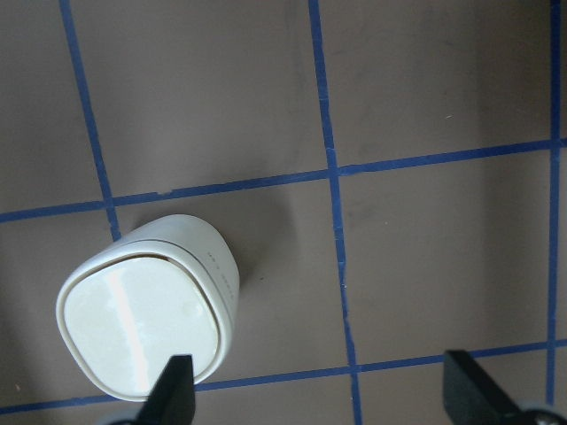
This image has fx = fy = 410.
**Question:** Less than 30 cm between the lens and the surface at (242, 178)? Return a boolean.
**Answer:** False

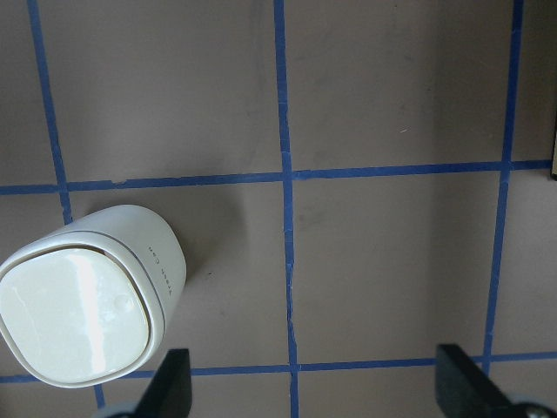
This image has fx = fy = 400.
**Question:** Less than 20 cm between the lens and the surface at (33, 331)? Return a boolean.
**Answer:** False

